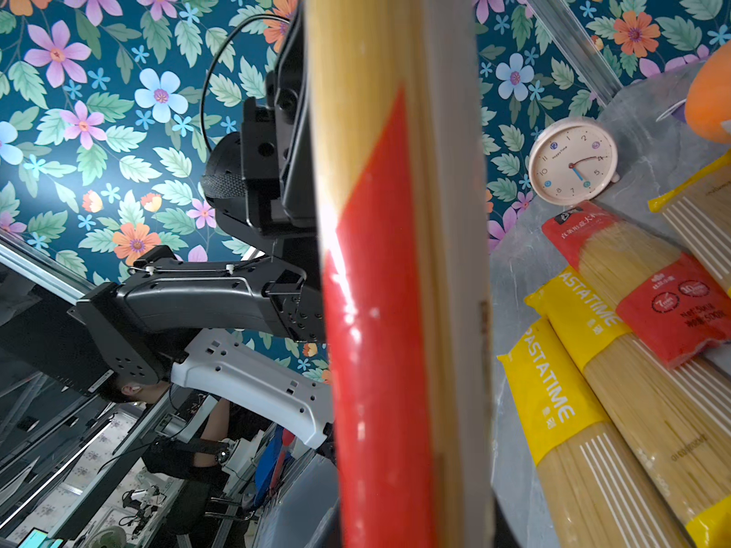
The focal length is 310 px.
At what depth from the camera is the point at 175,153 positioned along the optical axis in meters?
0.668

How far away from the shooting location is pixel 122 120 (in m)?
0.656

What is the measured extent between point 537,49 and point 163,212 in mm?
853

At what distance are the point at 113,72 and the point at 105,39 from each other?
51mm

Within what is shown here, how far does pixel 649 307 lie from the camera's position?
245 millimetres

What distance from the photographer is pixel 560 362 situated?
1.008 feet

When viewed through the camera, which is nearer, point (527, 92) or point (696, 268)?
point (696, 268)

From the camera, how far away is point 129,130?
2.163 feet

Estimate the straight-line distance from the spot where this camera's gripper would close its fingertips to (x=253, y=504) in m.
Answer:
0.043

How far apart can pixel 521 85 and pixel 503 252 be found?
14.22 inches

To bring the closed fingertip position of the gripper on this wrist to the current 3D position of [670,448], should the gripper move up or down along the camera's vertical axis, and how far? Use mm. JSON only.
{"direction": "down", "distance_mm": 70}

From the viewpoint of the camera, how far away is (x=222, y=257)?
2.358 ft

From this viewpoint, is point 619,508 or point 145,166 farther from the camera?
point 145,166

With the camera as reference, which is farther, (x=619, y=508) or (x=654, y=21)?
(x=654, y=21)

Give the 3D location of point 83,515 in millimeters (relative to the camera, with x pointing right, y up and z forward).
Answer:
(-565, -461, 753)

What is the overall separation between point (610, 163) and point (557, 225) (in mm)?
122

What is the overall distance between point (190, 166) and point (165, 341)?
1.376 feet

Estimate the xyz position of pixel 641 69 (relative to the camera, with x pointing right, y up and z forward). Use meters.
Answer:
(0.551, 0.385, 0.520)

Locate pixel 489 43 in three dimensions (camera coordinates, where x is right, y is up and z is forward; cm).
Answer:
(26.4, 46.3, 60.7)

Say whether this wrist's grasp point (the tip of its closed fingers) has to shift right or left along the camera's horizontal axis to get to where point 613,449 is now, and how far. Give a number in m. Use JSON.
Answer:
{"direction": "right", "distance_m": 0.186}

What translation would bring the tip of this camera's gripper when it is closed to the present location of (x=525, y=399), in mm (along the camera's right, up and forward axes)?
(166, -84, 229)

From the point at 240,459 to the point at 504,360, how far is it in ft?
3.994

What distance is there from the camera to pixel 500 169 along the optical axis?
67.3 centimetres

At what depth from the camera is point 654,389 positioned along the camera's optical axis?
21.6 centimetres

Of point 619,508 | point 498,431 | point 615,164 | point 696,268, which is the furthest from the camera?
point 615,164

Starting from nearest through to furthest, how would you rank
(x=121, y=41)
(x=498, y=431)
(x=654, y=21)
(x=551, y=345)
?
(x=551, y=345), (x=498, y=431), (x=654, y=21), (x=121, y=41)

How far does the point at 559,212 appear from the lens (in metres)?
0.503
